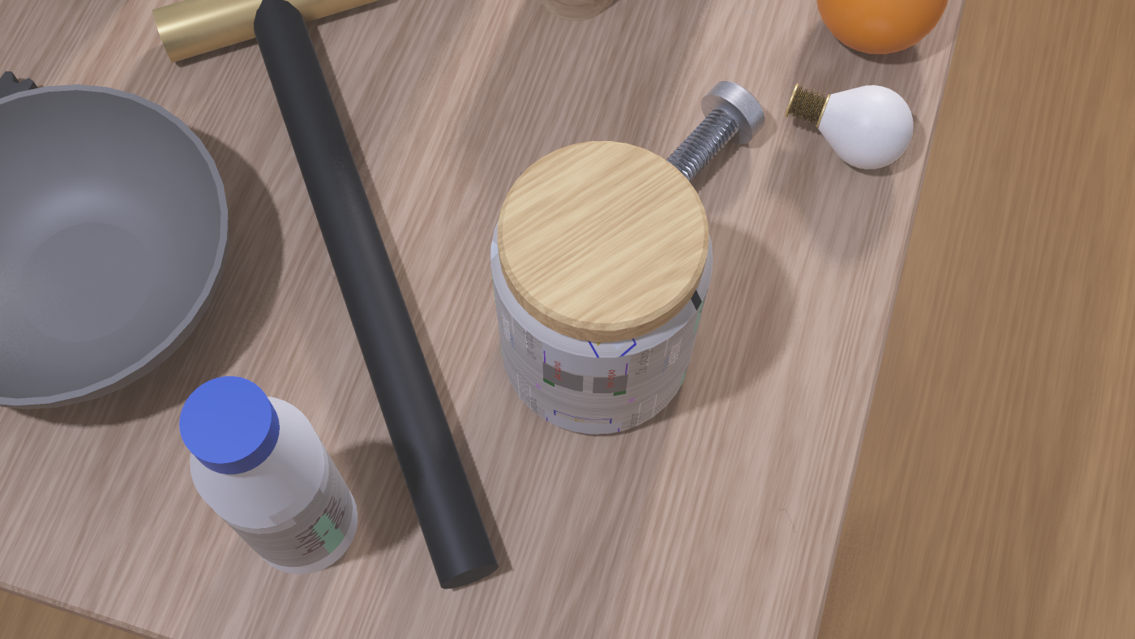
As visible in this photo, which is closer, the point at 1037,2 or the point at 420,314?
the point at 420,314

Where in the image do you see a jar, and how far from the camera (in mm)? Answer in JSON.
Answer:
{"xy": [600, 285], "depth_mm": 456}

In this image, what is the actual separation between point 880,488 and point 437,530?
1.04 metres

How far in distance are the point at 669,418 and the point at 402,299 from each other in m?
0.13

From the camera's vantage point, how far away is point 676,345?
48.6 centimetres

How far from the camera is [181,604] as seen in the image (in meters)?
0.53

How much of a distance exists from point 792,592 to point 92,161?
371mm

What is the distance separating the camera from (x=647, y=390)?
0.51 metres

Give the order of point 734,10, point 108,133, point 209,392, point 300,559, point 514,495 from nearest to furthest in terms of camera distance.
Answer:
point 209,392 < point 300,559 < point 514,495 < point 108,133 < point 734,10

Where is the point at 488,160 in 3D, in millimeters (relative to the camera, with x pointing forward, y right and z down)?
(611, -38, -77)

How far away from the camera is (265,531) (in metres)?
0.46

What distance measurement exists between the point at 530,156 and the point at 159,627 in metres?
0.27

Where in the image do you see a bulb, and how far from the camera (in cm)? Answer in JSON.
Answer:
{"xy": [858, 122], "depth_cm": 57.9}

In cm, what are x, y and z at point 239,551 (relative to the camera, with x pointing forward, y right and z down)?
(53.7, -13.8, 9.8)

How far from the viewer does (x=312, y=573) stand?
534 millimetres

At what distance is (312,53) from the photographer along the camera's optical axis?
2.006ft

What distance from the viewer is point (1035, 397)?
1508mm

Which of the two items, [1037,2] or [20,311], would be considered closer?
[20,311]

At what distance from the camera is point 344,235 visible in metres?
0.57
